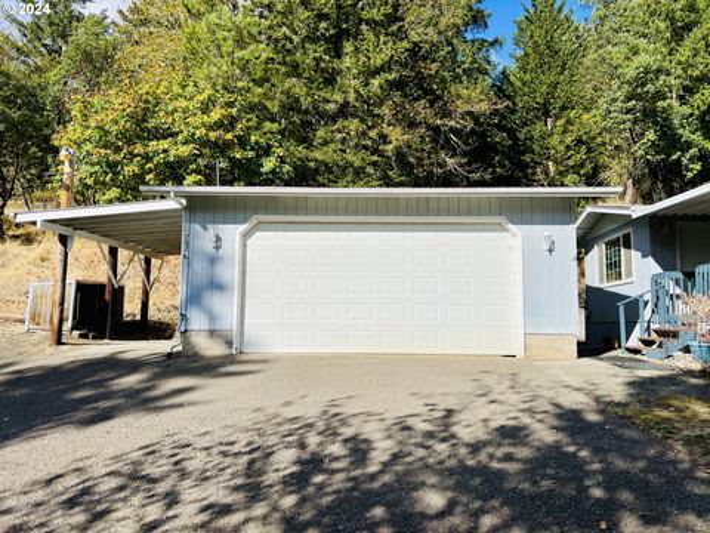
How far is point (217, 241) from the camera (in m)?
8.961
